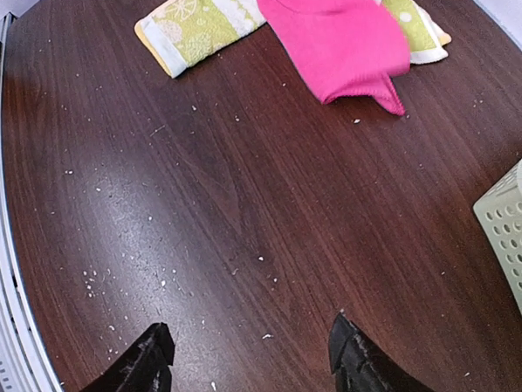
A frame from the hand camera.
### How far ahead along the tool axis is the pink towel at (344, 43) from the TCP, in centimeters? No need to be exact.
21 cm

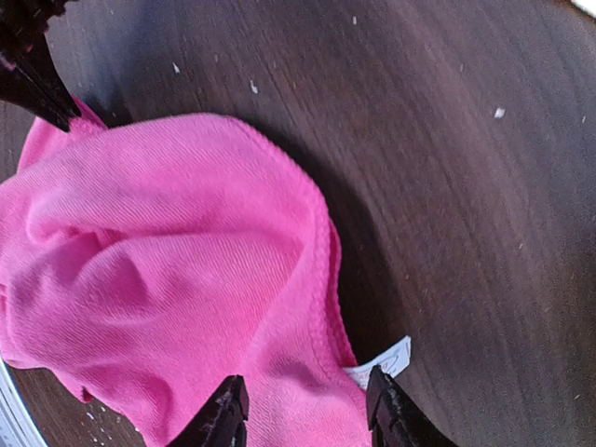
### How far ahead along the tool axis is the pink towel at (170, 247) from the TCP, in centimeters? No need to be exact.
4 cm

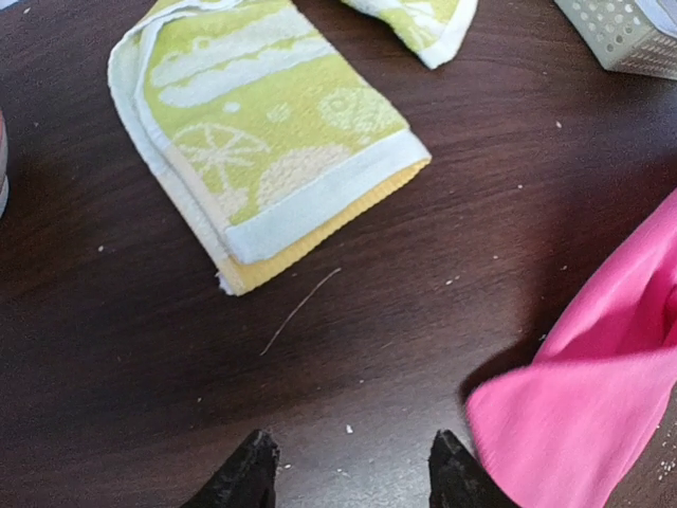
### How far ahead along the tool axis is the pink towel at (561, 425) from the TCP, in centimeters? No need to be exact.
5 cm

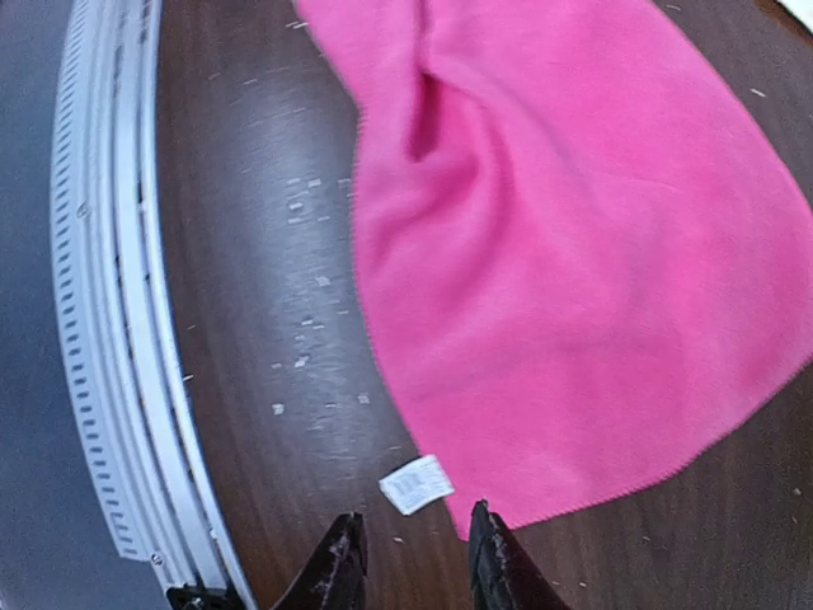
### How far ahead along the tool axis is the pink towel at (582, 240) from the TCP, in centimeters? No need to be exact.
14 cm

